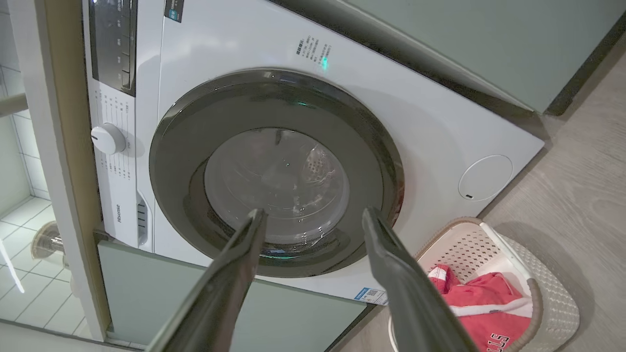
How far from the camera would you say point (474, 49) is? 37.0 centimetres
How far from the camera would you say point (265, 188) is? 53.1 centimetres
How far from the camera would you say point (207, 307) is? 5.9 centimetres
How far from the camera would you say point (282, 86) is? 34.6 centimetres
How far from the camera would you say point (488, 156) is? 47.0 centimetres
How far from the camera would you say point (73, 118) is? 41.0 centimetres
